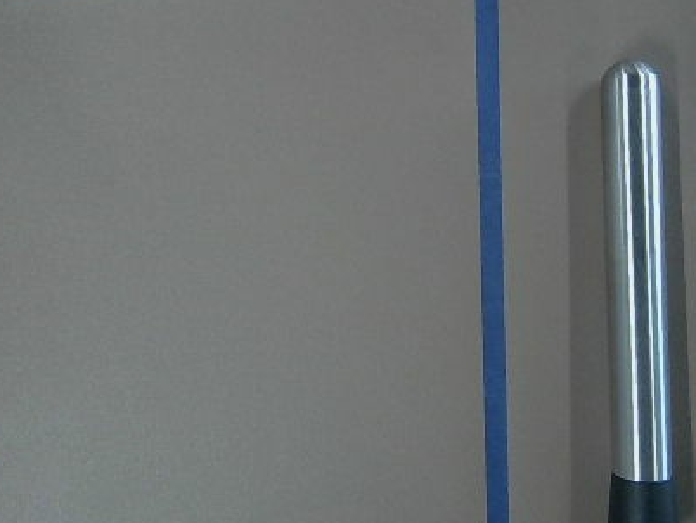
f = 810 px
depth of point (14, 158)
roughly 36.3cm
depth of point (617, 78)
roughly 31.8cm
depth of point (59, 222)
roughly 36.5cm
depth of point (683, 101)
roughly 33.2cm
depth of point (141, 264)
roughly 36.3cm
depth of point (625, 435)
roughly 33.0cm
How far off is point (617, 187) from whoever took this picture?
roughly 32.3cm
